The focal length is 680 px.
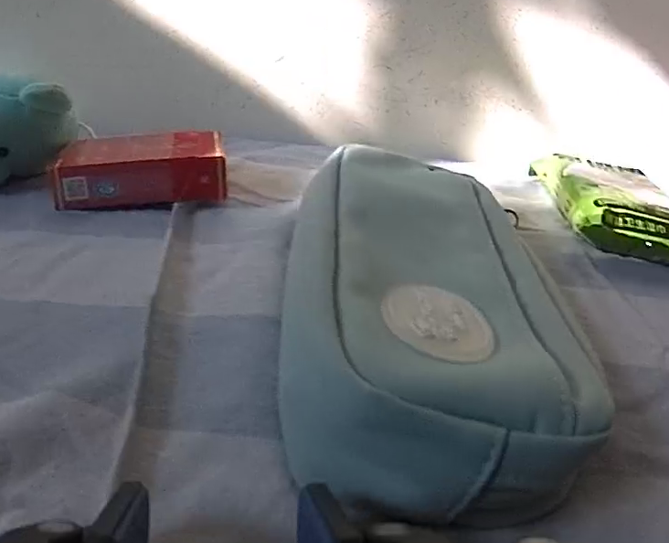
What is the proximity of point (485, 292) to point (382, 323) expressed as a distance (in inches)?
2.16

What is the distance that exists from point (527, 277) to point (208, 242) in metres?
0.14

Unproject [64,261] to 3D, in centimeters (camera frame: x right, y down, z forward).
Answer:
(-11.4, -0.5, 27.4)

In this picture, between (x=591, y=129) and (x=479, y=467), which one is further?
(x=591, y=129)

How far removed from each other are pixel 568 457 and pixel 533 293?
8.6 centimetres

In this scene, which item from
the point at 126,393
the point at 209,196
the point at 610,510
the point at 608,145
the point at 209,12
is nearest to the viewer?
the point at 610,510

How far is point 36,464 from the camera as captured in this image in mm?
170

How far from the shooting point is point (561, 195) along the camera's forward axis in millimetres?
377

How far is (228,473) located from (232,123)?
1.051ft

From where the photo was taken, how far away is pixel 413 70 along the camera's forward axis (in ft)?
1.44

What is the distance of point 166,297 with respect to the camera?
0.26 meters

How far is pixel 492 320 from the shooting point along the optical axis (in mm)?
211

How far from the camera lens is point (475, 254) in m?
0.26

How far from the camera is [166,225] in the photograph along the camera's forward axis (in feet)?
1.02

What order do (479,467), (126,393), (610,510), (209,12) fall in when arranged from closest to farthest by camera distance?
(479,467), (610,510), (126,393), (209,12)

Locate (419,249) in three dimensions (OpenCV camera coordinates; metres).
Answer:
(0.031, -0.008, 0.250)

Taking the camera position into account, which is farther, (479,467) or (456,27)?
(456,27)

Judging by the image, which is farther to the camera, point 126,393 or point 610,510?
point 126,393

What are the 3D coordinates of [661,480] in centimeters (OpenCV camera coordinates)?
(10.6, 6.2, 19.2)

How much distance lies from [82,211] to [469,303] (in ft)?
0.66

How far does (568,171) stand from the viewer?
0.39 m

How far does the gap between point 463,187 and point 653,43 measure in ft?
0.76

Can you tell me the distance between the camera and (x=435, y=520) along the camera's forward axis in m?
0.17
